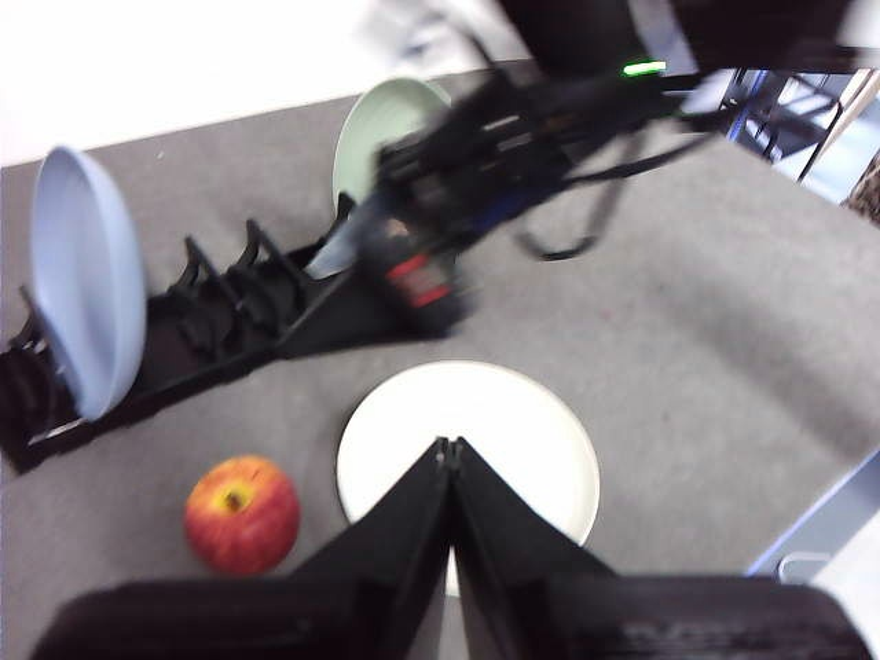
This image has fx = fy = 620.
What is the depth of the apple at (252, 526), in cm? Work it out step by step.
Real span: about 7.5 cm
Edge pixels: (203, 477), (284, 558)
Apparent span = sqrt((284 - 203)^2 + (558 - 477)^2) = 115 px
Depth = focal length * real span / apparent span = 620 * 7.5 / 115 = 40.4 cm
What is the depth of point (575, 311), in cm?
65.6
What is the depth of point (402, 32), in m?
0.92
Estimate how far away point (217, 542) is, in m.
0.39
